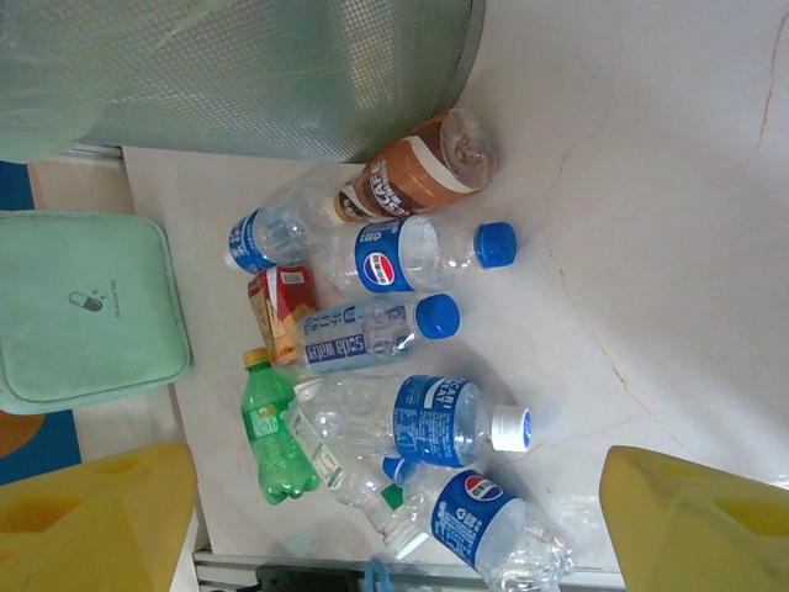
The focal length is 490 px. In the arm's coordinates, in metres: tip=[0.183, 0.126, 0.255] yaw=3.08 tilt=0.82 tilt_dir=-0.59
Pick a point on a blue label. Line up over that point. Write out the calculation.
Blue label: pixel (470, 502)
Where the gripper would land: (689, 329)
Error right in the picture: about -0.115 m
Error up in the picture: about -0.128 m
Picture right, in the arm's axes = (cos(yaw), sin(yaw)) = (cos(3.08), sin(3.08)) = (-0.998, 0.062)
Picture up, in the arm's axes = (-sin(yaw), cos(yaw)) = (-0.062, -0.998)
Move = error right * picture right + error up * picture up = -0.115 * (-0.998, 0.062) + (-0.128) * (-0.062, -0.998) = (0.123, 0.121) m
Goal = tip + move = (0.183, 0.126) + (0.123, 0.121) = (0.306, 0.247) m
Distance to move = sqrt(0.123^2 + 0.121^2) = 0.173 m
Lined up before the move (within 0.02 m)? 0.173 >= 0.02, so no
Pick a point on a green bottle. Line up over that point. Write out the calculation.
Green bottle: pixel (286, 474)
Where the gripper would land: (689, 329)
Error right in the picture: about -0.335 m
Error up in the picture: about -0.180 m
Picture right, in the arm's axes = (cos(yaw), sin(yaw)) = (cos(3.08), sin(3.08)) = (-0.998, 0.062)
Picture up, in the arm's axes = (-sin(yaw), cos(yaw)) = (-0.062, -0.998)
Move = error right * picture right + error up * picture up = -0.335 * (-0.998, 0.062) + (-0.180) * (-0.062, -0.998) = (0.345, 0.159) m
Goal = tip + move = (0.183, 0.126) + (0.345, 0.159) = (0.528, 0.285) m
Distance to move = sqrt(0.345^2 + 0.159^2) = 0.380 m
Lined up before the move (within 0.02 m)? 0.380 >= 0.02, so no
